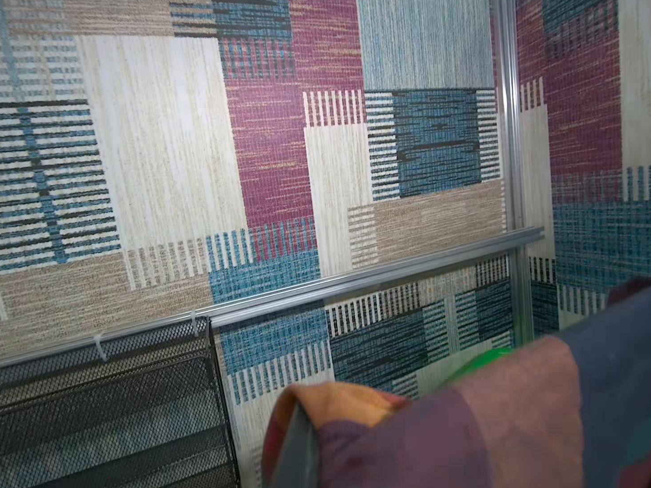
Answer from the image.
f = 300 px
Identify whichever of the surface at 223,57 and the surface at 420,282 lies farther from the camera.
the surface at 420,282
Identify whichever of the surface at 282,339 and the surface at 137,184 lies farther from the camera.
the surface at 282,339
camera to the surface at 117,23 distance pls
approximately 432 mm
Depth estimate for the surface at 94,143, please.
approximately 438 mm
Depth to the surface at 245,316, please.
approximately 502 mm
